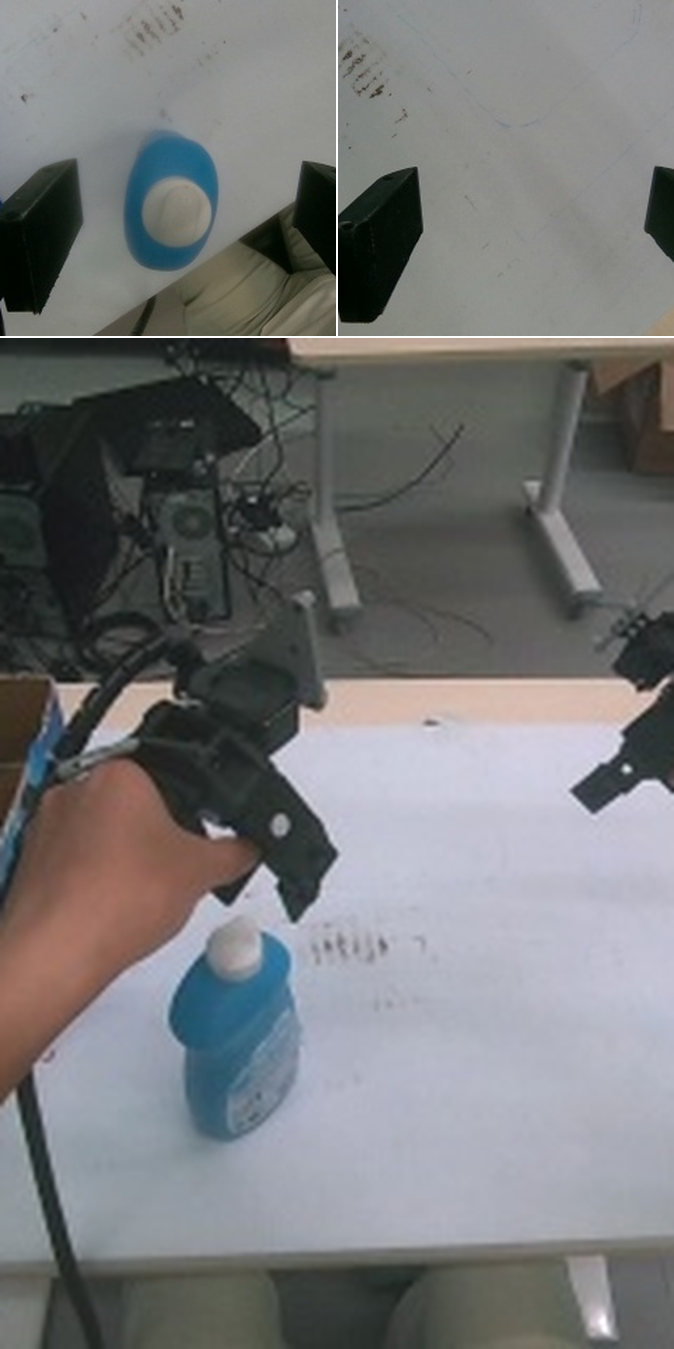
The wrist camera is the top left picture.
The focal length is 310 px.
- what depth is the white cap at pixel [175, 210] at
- 13.2 cm
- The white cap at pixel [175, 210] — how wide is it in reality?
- 3.1 cm
